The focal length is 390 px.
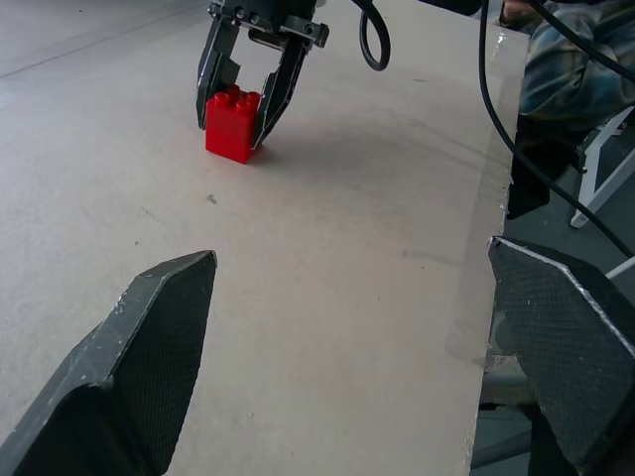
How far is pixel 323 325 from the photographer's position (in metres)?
0.193

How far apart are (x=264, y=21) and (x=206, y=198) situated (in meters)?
0.114

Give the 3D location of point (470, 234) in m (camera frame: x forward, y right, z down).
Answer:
(0.257, 0.101, -0.003)

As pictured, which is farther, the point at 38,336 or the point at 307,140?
the point at 307,140

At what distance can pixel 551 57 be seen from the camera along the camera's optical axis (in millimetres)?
749

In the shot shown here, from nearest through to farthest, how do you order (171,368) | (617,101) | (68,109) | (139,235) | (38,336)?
(171,368) → (38,336) → (139,235) → (68,109) → (617,101)

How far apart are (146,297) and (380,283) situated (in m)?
0.162

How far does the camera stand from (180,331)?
0.079m

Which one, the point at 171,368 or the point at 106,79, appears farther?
the point at 106,79

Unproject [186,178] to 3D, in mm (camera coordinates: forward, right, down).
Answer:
(250, -84, -39)

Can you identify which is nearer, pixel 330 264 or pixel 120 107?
pixel 330 264

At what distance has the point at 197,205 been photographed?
236mm

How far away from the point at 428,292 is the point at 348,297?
0.153 feet

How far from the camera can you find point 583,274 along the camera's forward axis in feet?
0.233

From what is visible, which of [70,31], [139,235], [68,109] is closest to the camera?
[139,235]

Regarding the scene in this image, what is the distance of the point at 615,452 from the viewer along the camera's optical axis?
62 millimetres

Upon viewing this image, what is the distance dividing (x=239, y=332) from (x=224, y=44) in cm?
19.2

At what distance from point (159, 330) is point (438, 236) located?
21.0cm

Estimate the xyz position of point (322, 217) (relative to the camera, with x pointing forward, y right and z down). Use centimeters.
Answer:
(24.5, 0.3, -1.4)

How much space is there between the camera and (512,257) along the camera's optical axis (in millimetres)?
91

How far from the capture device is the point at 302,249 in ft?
0.739

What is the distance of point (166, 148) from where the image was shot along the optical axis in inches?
10.54

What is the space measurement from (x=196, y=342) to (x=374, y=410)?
107 millimetres
